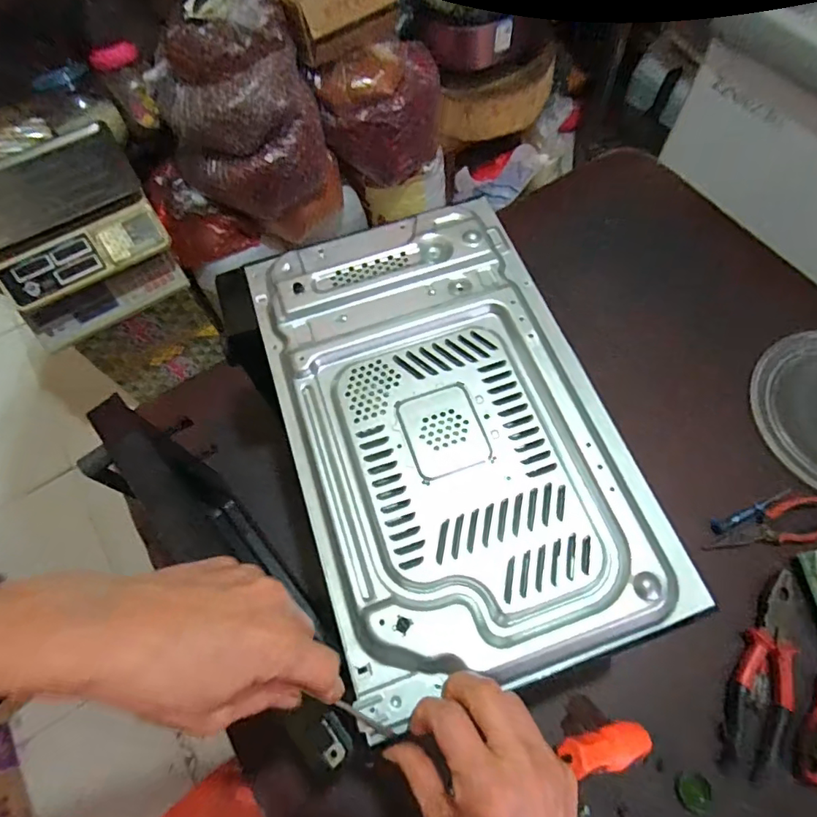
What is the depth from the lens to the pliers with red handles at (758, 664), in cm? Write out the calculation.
Edge pixels: (781, 571), (755, 781)
Real size parallel to the image plane ≈ 21.6 cm
Size in pixels = √((781 − 755)² + (781 − 571)²) = 212 px
Focal length ≈ 530 px
Distance = focal length × real size / size in pixels = 530 × 21.6 / 212 = 54.0 cm
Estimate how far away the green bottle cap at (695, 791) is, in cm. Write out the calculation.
Edge pixels: (693, 772), (693, 814)
Real size parallel to the image plane ≈ 4.0 cm
Size in pixels = 814 − 772 = 42 px
Distance = focal length × real size / size in pixels = 530 × 4.0 / 42 = 50.5 cm
